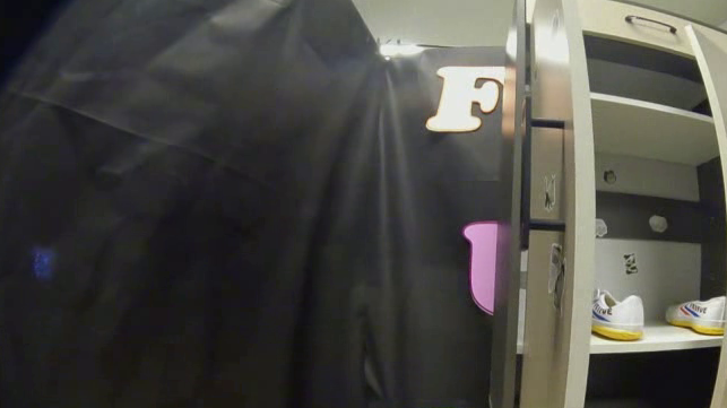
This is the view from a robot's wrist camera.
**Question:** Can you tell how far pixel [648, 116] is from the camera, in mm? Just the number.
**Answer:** 483

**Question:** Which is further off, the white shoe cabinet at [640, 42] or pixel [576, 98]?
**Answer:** white shoe cabinet at [640, 42]

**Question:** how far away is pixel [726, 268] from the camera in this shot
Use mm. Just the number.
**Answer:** 449

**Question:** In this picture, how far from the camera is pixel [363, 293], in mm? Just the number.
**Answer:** 1090

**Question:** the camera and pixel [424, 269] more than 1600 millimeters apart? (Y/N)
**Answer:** N

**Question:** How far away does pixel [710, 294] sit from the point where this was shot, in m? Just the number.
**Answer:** 0.496

